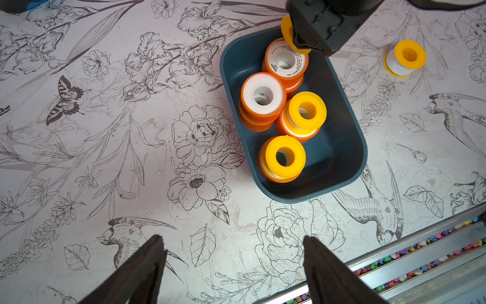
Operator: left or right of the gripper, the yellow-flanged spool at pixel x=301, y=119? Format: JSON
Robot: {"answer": "right"}
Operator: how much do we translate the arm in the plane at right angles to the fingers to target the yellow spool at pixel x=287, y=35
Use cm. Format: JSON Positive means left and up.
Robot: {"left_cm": -7, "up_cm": 11}
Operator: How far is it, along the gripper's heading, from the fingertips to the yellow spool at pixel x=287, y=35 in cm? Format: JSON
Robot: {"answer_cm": 20}
